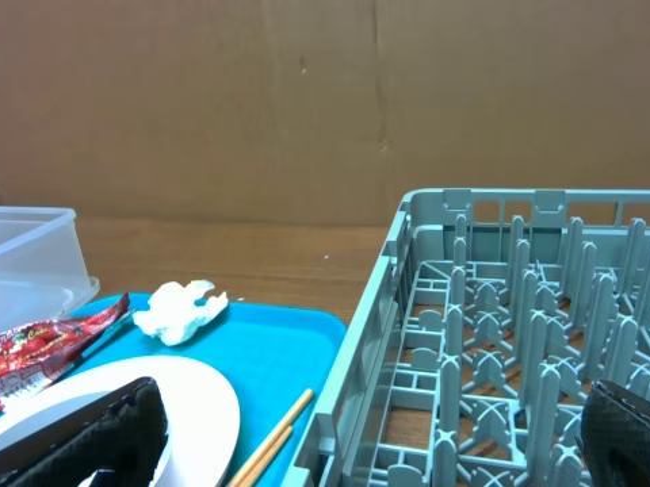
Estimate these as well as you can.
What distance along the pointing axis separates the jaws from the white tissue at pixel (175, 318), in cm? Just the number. 26.7
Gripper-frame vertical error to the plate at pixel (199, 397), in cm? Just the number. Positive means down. +17.1
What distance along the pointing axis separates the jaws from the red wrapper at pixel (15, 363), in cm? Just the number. 20.9
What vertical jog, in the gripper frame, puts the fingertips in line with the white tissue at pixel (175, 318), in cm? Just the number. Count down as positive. +16.3
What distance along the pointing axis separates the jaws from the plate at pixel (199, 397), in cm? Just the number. 17.8
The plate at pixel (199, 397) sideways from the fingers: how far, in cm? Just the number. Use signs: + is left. +13.0
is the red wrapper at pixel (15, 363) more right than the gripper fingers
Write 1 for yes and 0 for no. 0
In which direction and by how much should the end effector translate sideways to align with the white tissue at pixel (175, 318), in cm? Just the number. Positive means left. +18.4
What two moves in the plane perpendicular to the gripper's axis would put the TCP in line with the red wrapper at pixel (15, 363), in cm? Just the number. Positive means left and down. [+29.3, +16.7]
